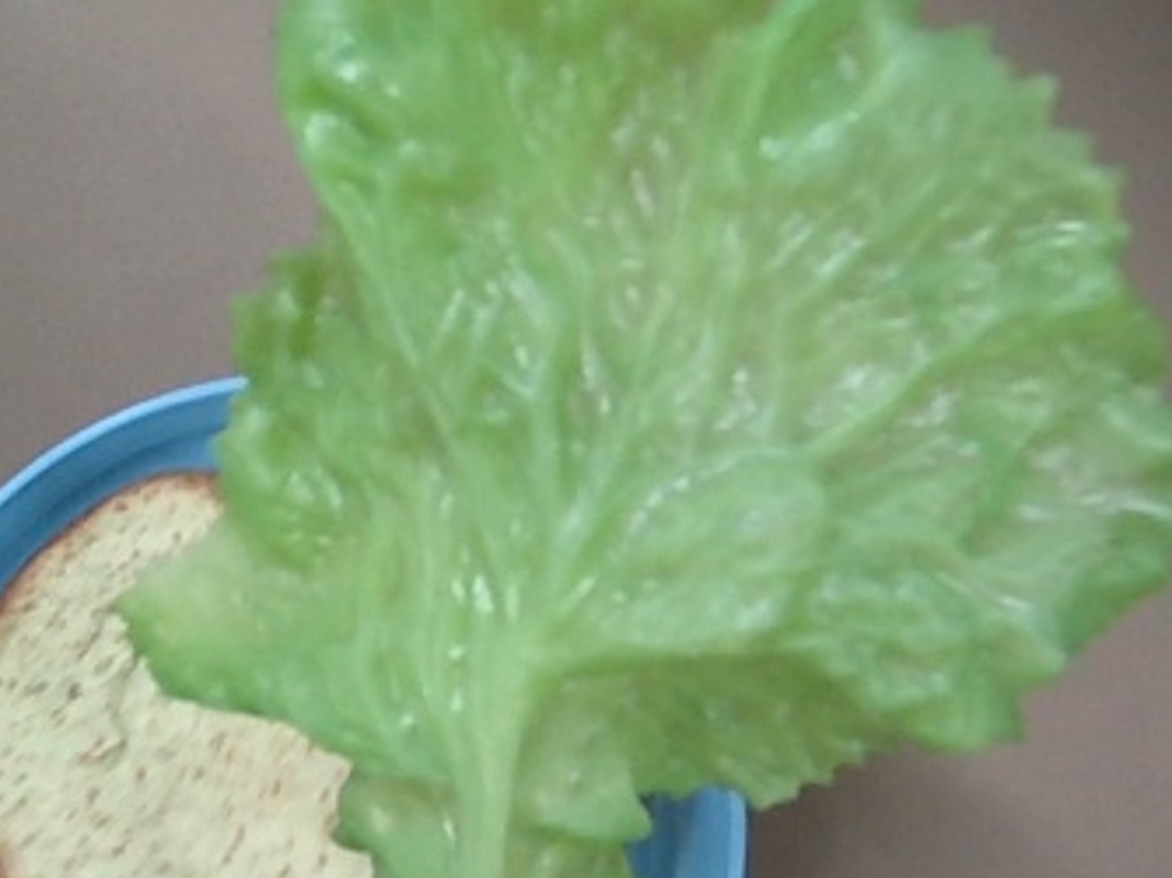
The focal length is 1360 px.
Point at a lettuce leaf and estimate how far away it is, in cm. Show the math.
Position in the image: (701, 428)
Opposite edges: (279, 59), (967, 747)
Size in the image = √((967 − 279)² + (747 − 59)²) = 973 px
True size ≈ 11.4 cm
Distance = focal length × true size / size in the image = 1360 × 11.4 / 973 = 15.9 cm
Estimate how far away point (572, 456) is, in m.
0.146
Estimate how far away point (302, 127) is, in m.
0.155
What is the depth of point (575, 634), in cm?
14.4
